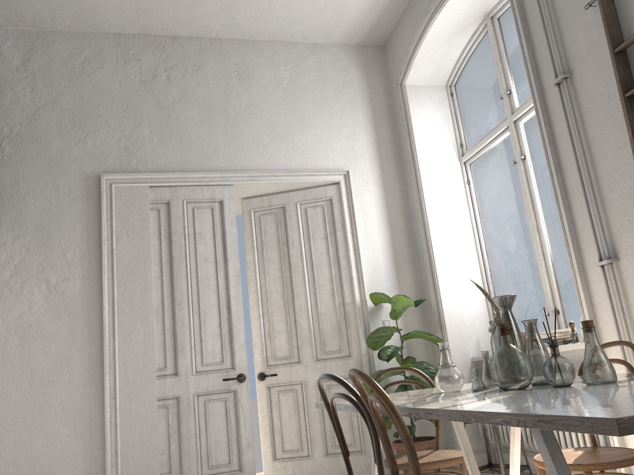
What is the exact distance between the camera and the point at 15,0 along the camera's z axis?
192 inches

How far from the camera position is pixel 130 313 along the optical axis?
15.7 feet

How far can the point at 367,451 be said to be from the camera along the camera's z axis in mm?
4981

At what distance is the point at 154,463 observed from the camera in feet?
14.8

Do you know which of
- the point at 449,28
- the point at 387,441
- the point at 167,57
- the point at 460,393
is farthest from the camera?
the point at 167,57

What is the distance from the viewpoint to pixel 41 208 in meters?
4.84

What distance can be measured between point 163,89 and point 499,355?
4450mm

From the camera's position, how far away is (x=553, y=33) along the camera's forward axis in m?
3.41

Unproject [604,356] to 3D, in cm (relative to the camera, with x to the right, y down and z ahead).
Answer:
(96, 38, 183)

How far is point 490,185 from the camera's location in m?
5.13

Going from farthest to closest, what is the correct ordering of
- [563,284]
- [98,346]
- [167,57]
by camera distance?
1. [167,57]
2. [98,346]
3. [563,284]

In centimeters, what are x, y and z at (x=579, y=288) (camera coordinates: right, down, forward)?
(160, 28, 334)

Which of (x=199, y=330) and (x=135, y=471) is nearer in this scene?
(x=135, y=471)

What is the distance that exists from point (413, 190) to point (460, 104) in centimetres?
100

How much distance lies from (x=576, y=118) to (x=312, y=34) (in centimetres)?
333

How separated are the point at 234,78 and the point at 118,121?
1.24 m

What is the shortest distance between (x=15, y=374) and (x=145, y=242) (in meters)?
1.49

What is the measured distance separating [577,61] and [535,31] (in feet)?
1.61

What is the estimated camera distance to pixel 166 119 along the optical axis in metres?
5.34

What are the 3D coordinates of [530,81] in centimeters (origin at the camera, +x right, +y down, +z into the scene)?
(144, -108, 370)

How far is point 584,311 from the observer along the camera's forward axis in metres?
3.31

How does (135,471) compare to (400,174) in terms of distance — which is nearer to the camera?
(135,471)

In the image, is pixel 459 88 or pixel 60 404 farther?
pixel 459 88
